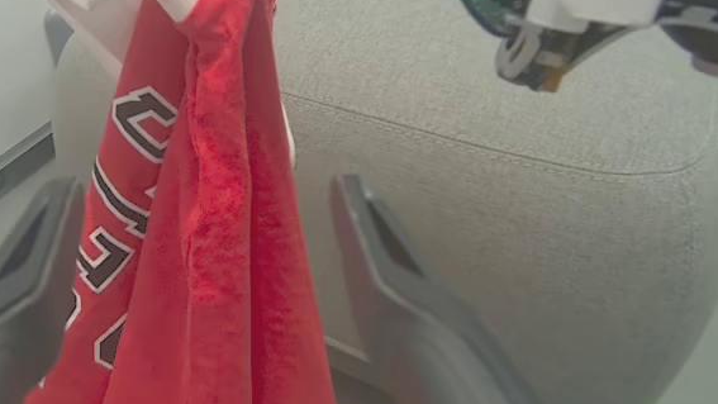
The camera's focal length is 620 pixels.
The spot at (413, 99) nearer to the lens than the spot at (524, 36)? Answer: no
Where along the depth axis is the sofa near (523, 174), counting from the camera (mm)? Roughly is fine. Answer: 421 mm
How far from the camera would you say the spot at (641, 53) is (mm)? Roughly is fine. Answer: 481 mm
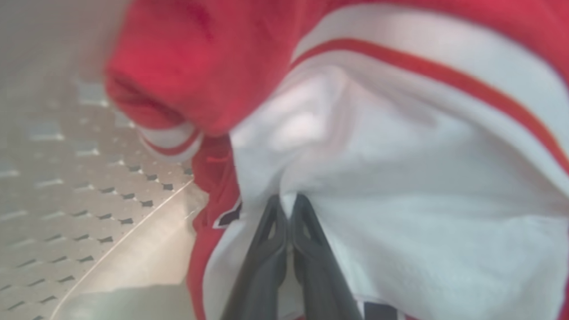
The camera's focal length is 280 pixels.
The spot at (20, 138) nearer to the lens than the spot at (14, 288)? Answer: yes
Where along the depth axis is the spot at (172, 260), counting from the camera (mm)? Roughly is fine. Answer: 176 mm
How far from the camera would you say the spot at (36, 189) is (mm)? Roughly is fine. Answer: 103 mm
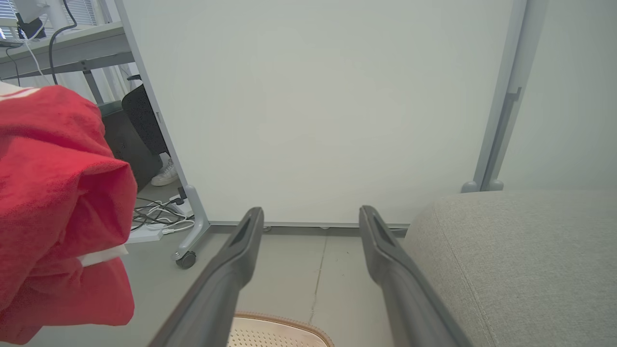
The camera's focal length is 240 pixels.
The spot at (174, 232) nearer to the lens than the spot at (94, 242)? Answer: no
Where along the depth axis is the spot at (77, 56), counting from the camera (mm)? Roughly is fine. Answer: 771 mm
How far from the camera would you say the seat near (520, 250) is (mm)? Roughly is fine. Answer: 307 mm
